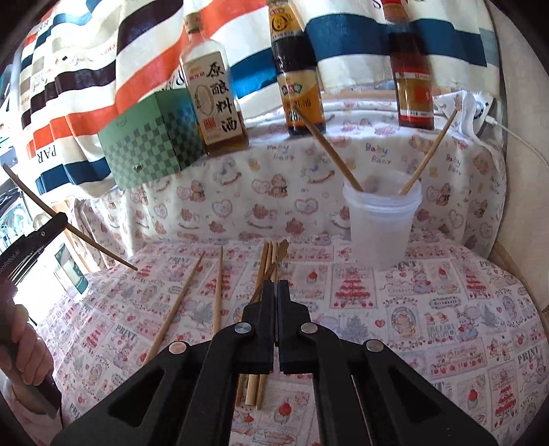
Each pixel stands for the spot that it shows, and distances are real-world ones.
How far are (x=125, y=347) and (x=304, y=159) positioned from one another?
353 mm

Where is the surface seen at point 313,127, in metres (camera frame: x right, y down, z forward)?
(0.031, -0.084, 0.153)

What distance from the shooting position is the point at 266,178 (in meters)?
0.294

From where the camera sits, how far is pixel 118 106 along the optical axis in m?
0.290

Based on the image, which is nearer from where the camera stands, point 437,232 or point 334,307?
point 334,307

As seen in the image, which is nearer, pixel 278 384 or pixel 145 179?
pixel 278 384

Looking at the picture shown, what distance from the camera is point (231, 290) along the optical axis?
0.266 metres

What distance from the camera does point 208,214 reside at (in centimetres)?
34.1

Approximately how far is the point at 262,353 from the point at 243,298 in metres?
0.190

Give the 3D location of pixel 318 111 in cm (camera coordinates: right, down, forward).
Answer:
(6.3, -17.2, 26.2)

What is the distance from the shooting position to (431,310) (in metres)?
0.169

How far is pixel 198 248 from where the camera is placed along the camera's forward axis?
0.367 metres

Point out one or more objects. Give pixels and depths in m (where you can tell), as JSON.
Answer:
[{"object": "thin gold spoon", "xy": [283, 247], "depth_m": 0.319}, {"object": "clear cup", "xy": [381, 222]}, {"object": "tablecloth", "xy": [429, 309], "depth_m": 0.172}]

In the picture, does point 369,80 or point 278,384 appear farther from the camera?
point 369,80

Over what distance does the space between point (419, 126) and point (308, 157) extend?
0.185m

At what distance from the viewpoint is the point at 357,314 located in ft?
0.647

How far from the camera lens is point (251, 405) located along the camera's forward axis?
0.441 ft

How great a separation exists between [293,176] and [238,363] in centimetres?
25.4
